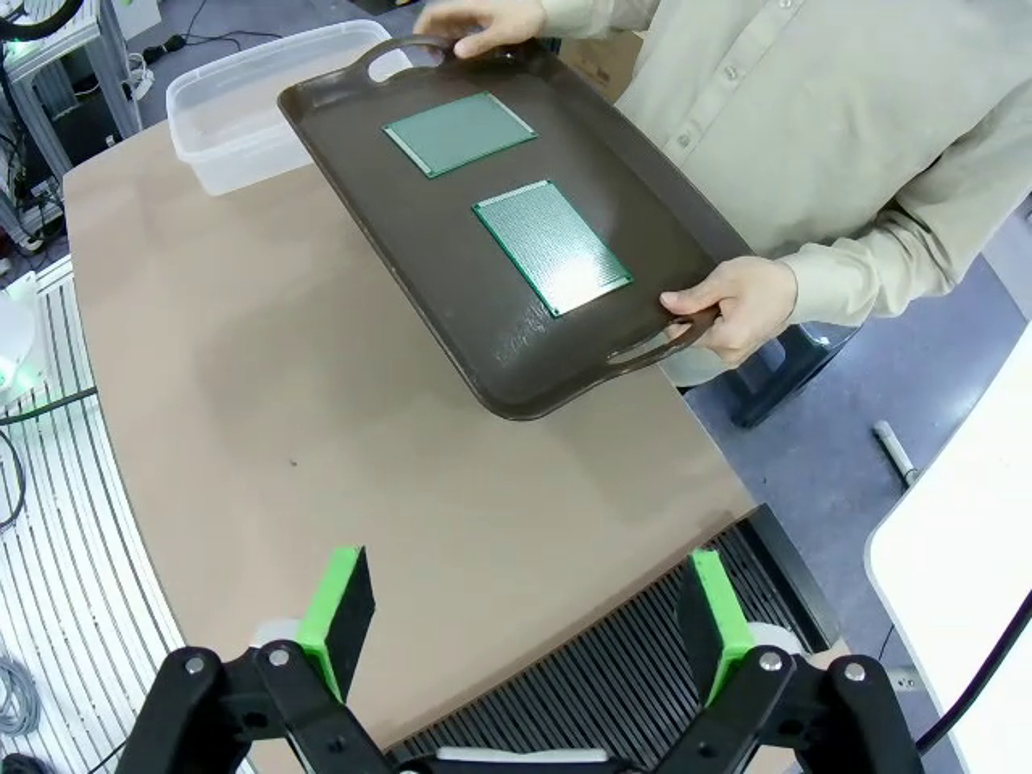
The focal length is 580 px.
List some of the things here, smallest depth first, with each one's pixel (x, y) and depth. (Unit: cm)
green perforated circuit board: [563, 260]; 46.0 cm
green perforated circuit board: [442, 139]; 49.2 cm
clear plastic container: [224, 120]; 73.1 cm

